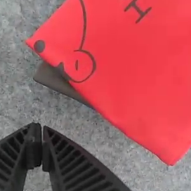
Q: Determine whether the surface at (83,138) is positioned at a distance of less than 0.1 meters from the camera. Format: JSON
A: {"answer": false}
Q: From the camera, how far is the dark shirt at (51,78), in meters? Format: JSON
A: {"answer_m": 0.231}
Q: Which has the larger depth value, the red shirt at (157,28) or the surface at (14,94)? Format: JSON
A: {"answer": "surface at (14,94)"}
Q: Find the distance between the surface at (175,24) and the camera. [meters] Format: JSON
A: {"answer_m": 0.224}
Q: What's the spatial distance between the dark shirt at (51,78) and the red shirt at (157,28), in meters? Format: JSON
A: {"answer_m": 0.091}
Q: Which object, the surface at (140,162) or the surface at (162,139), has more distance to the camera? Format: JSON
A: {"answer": "surface at (140,162)"}
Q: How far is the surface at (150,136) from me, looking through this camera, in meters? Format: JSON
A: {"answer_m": 0.214}
